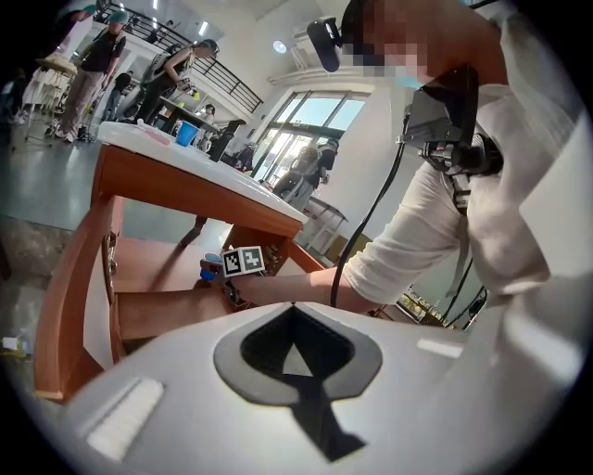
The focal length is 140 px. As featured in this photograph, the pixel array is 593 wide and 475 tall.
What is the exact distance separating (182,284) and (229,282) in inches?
6.84

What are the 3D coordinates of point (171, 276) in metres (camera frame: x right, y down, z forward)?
(-0.381, 0.130, 0.348)

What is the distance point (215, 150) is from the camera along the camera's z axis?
1.490 feet

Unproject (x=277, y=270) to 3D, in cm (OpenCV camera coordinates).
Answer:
(-6.3, 14.3, 54.4)

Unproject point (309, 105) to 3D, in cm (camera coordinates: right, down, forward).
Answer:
(52.8, -437.0, 370.7)

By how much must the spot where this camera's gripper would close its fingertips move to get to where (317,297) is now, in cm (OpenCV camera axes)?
(4.2, 7.9, 16.8)

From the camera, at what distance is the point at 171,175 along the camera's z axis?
18.0 centimetres

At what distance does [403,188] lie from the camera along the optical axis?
198.6cm

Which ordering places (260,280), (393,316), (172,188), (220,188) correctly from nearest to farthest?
(172,188) → (220,188) → (260,280) → (393,316)

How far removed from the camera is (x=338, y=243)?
2472mm

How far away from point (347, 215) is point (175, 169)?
2.574 meters

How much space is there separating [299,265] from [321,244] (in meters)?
2.005

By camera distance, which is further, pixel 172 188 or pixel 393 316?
pixel 393 316

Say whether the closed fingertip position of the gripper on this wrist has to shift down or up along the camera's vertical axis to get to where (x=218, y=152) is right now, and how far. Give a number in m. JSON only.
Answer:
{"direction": "up", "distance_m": 0.374}

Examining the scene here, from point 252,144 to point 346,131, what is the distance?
3.066 m

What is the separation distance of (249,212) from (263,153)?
4.993 metres

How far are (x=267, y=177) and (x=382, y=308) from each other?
4.391 m

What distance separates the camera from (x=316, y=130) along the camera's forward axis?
11.228 ft

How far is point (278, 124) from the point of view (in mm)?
4257

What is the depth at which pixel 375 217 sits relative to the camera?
2201 mm

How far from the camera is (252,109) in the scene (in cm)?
450.5

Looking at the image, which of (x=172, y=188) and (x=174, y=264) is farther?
(x=174, y=264)

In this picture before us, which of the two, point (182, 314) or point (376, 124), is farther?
point (376, 124)

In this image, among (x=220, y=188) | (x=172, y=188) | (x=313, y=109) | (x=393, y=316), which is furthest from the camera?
(x=313, y=109)

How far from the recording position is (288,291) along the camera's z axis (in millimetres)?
299

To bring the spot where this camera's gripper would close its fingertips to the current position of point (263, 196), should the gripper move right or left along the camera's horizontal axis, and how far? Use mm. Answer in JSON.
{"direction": "left", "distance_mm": 85}

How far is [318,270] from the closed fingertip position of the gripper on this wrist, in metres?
0.367
